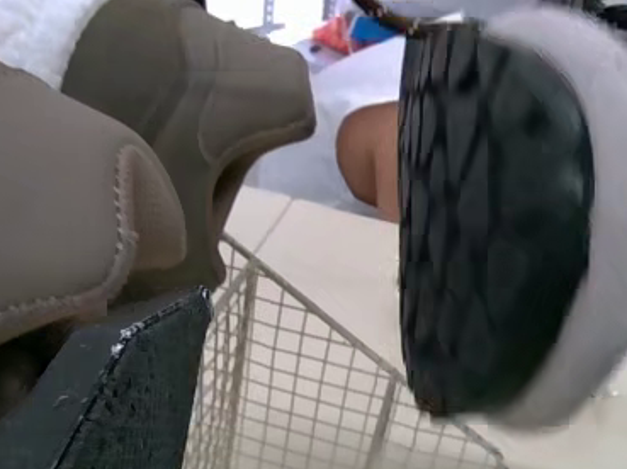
range to the point at (267, 45): 0.203 metres
distance the point at (179, 77) to the point at (598, 440): 0.451 metres
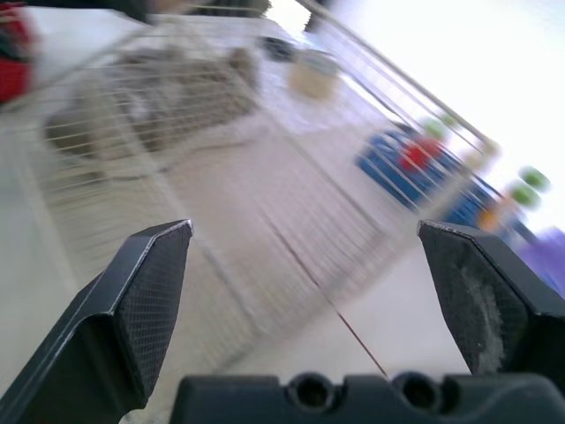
range to the point at (264, 187): 0.458 metres
distance the point at (341, 148) to the point at (264, 187): 0.175 metres
